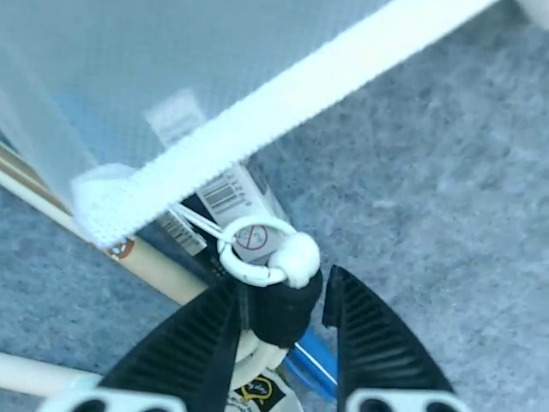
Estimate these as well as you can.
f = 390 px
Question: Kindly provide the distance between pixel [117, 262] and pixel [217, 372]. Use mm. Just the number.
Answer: 67

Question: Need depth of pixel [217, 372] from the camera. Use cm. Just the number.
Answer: 9.2

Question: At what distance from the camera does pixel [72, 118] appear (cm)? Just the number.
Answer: 11.7

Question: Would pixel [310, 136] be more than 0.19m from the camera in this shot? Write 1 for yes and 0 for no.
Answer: 0

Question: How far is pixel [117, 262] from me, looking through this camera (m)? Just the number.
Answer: 0.139

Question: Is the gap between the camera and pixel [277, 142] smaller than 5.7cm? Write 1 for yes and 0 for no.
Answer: 0

